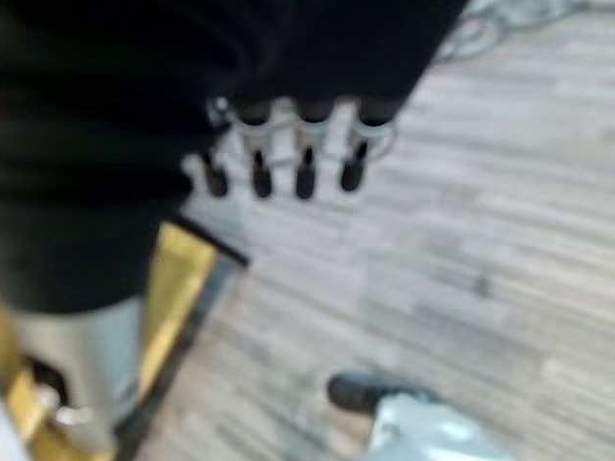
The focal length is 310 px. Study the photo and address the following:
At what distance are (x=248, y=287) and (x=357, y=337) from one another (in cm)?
28.3

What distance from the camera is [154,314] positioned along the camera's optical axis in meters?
0.654

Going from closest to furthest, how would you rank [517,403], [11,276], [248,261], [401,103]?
[11,276]
[401,103]
[517,403]
[248,261]

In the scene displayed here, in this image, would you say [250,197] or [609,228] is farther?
[250,197]

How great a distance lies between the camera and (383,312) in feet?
2.044

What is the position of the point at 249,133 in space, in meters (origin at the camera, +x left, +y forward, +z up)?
(0.026, 0.139, 0.044)

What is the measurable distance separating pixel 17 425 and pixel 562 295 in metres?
0.894

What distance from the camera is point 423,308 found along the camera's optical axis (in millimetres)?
607

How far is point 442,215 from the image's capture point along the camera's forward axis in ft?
2.201

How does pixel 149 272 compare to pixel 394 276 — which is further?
pixel 394 276

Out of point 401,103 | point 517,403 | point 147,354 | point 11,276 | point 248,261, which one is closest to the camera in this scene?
point 11,276

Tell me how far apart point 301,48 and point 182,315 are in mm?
654

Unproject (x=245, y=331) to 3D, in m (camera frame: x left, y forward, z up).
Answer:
(0.143, 0.688, -0.233)

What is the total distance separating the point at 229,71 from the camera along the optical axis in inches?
2.45

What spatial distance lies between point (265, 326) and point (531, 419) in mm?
498

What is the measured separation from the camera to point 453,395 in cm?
53.6

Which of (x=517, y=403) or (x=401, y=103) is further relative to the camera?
(x=517, y=403)

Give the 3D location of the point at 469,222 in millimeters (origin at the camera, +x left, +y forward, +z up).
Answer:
(-330, 649, 15)

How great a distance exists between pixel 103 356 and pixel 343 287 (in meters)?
0.591

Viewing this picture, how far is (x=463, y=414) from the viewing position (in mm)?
521

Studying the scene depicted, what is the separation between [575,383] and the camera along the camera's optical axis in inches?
19.70

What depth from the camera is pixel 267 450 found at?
1.891 ft

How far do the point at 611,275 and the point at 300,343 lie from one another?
56.8cm
